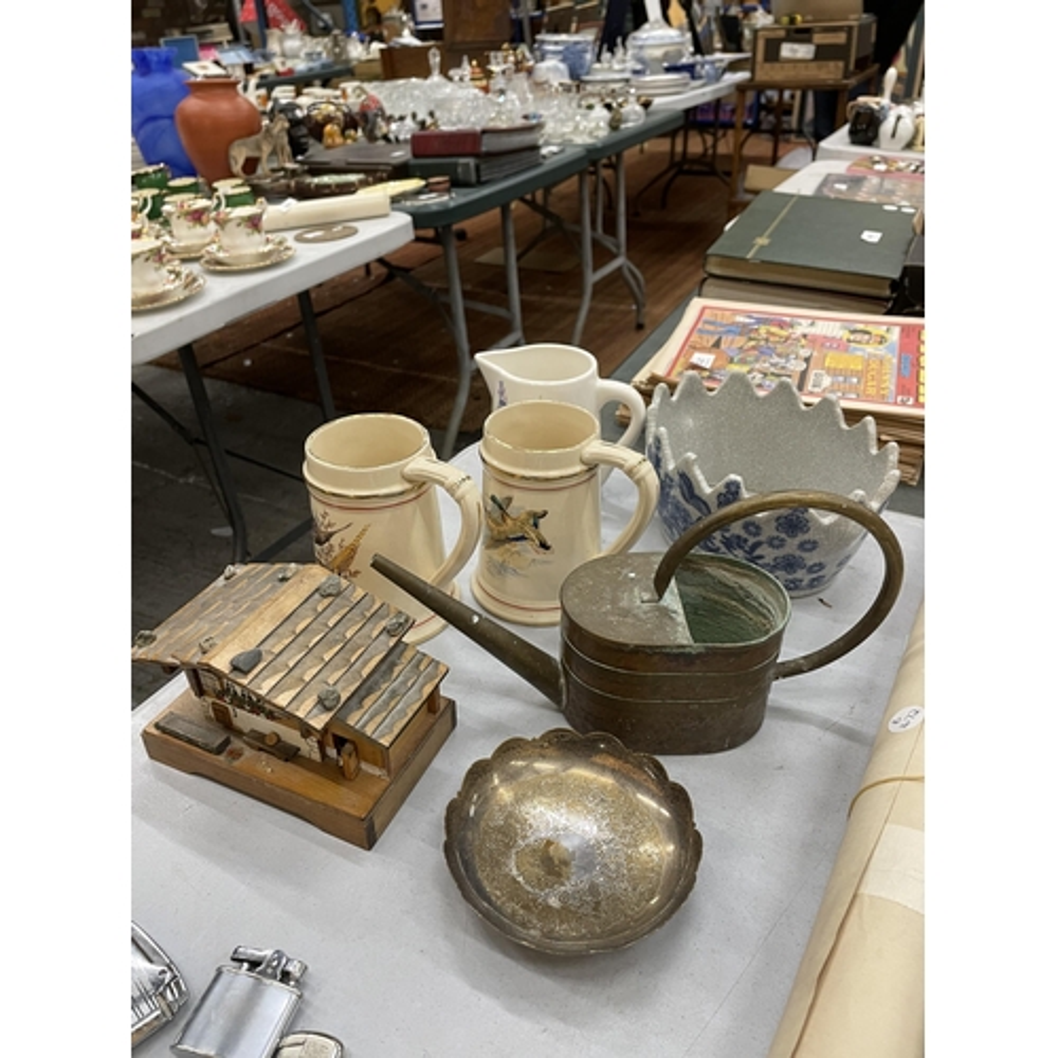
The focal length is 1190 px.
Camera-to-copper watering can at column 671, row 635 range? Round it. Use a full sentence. The z-distance from the camera to the copper watering can at column 671, row 635 is 65 centimetres.
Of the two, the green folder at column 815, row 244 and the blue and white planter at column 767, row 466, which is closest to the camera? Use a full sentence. In the comparison between the green folder at column 815, row 244 and the blue and white planter at column 767, row 466, the closer to the camera is the blue and white planter.
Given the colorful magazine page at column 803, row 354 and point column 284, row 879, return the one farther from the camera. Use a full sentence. Comparing point column 284, row 879 and the colorful magazine page at column 803, row 354, the more distant object is the colorful magazine page at column 803, row 354.
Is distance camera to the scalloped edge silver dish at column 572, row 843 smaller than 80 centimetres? Yes
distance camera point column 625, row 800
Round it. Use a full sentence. The z-distance from the camera to point column 625, row 800 is 65 centimetres.
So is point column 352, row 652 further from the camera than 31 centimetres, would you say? Yes
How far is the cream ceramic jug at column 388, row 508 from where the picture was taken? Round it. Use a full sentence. Looking through the camera, the cream ceramic jug at column 388, row 508 is about 72 centimetres away.
